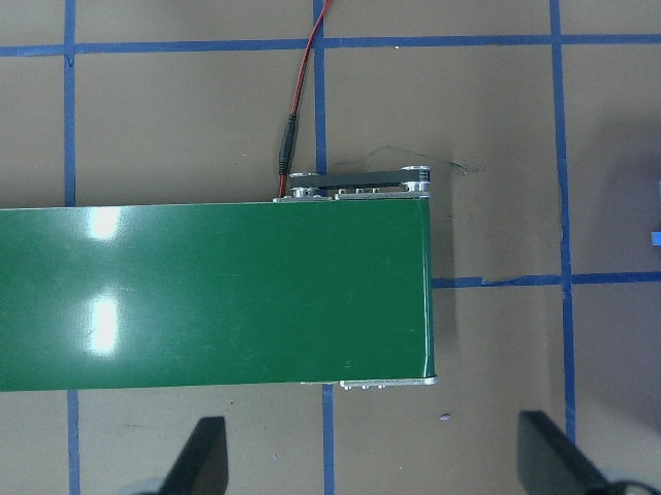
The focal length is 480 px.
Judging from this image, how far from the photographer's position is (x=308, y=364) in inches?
15.59

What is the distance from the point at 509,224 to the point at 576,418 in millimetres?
204

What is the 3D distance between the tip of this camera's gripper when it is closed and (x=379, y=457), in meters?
0.34

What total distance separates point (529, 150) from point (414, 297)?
0.660 ft

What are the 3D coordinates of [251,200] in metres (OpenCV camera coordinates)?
(-0.083, -0.043, 0.465)

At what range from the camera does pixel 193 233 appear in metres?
0.40

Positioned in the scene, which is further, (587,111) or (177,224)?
(587,111)

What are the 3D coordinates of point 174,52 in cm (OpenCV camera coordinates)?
(-15.9, -18.8, 46.6)

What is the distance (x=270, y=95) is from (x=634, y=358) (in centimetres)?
44.6

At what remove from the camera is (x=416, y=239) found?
401 millimetres

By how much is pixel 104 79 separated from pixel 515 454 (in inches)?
21.71

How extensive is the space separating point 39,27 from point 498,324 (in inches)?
21.09

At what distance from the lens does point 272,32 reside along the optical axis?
46.9 centimetres

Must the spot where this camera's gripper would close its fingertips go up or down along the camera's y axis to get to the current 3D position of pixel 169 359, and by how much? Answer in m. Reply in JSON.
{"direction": "down", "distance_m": 0.035}

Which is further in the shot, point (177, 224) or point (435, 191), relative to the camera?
point (435, 191)

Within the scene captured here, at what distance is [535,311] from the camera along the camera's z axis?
0.47 m

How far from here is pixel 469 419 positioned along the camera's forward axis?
468mm

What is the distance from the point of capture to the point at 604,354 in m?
0.47

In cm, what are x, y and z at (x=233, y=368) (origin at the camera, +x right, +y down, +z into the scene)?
(-8.5, 10.3, 39.4)

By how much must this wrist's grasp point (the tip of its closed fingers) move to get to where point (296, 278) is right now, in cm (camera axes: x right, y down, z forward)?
(-4.4, -3.1, 23.9)

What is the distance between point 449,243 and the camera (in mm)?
470

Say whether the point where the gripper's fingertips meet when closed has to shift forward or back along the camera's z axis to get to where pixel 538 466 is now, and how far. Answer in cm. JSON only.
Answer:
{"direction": "back", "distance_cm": 2.9}

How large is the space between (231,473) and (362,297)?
0.736 feet

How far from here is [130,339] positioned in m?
0.39
